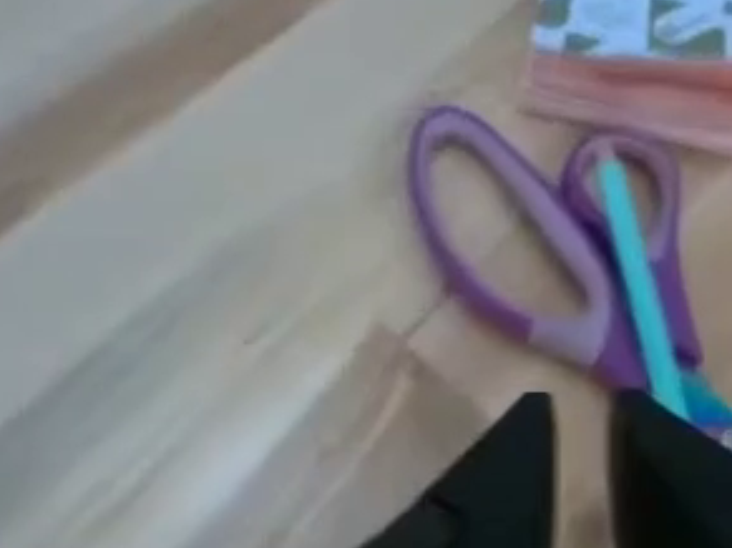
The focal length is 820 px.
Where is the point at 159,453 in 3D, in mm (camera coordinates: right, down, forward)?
(-48, 43, 205)

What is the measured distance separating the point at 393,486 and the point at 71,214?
0.115 m

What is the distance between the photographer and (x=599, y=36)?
241 mm

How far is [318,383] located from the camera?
0.690ft

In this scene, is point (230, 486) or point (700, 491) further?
point (230, 486)

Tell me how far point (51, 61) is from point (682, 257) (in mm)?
194

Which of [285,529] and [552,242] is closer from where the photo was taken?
[285,529]

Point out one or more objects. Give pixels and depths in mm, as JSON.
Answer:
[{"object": "pen", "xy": [652, 307], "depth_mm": 204}, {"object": "scissors", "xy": [532, 270], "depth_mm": 221}]

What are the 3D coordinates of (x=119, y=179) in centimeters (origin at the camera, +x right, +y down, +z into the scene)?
(-6.6, -2.6, 24.1)

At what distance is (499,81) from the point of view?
250 mm

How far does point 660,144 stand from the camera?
235 mm

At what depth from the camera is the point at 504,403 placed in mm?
205

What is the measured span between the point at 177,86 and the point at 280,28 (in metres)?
0.037

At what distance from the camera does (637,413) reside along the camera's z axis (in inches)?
3.61

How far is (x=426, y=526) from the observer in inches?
2.67

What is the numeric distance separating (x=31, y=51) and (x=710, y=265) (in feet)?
0.687

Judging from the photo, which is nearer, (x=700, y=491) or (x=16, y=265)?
(x=700, y=491)

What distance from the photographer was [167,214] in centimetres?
23.5
